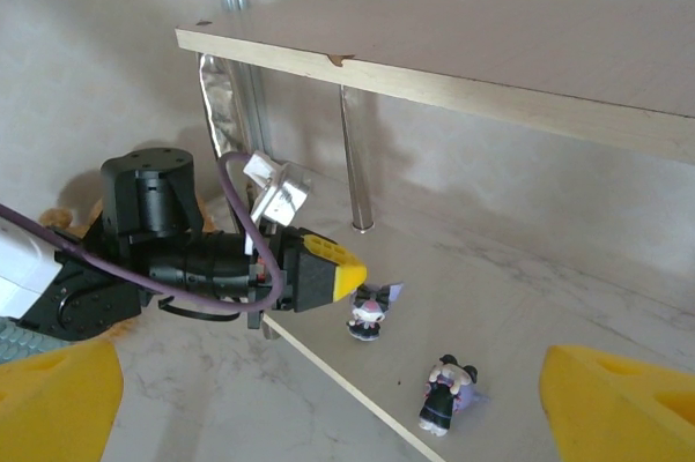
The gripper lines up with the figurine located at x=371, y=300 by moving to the right.
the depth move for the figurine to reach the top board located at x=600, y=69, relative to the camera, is closer
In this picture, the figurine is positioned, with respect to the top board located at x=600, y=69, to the left.
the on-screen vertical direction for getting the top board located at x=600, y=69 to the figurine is down
